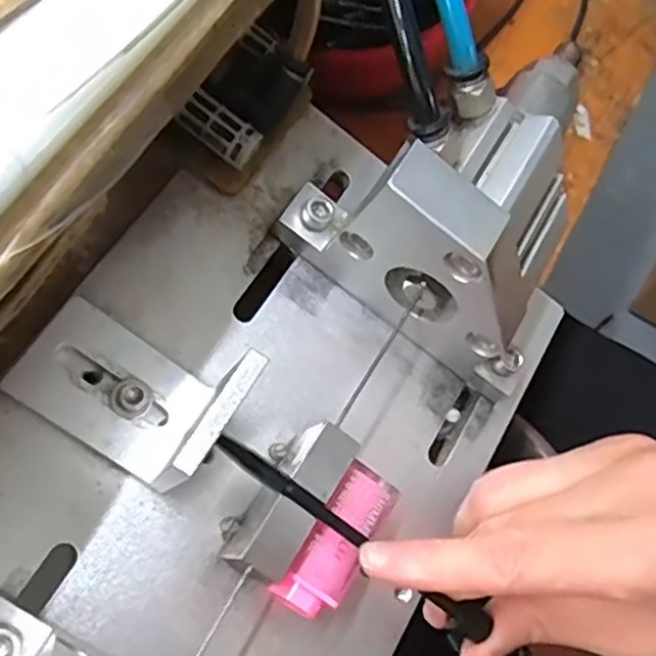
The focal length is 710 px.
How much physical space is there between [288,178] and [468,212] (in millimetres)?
84

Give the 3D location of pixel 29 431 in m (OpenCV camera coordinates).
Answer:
(-0.091, 0.032, 0.215)

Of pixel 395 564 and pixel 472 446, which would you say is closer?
pixel 395 564

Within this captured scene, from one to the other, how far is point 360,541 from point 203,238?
11.8 centimetres

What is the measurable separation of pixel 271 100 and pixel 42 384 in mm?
130

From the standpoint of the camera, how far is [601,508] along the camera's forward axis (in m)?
0.186

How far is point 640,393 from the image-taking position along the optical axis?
1.652 feet

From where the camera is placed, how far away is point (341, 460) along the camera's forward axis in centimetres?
21.8

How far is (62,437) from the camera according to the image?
21.8 cm

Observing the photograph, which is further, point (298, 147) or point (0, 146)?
point (298, 147)

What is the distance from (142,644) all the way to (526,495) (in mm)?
123

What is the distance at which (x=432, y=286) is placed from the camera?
0.236 meters

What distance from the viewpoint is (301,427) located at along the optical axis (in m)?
0.247

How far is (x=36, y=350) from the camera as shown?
219 mm

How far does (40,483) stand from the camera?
21.4 cm

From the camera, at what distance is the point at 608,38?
0.388 m

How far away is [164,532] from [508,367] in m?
0.137

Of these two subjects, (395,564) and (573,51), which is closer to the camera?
(395,564)

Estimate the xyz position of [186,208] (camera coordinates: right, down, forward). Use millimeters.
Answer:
(-50, -42, 255)

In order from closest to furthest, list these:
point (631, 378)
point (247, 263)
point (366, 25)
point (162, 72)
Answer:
point (162, 72) < point (247, 263) < point (366, 25) < point (631, 378)

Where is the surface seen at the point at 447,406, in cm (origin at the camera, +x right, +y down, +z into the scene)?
(4.5, 3.0, 26.9)

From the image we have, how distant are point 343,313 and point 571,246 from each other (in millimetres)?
1044

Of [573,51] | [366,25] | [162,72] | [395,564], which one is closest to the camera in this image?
[162,72]
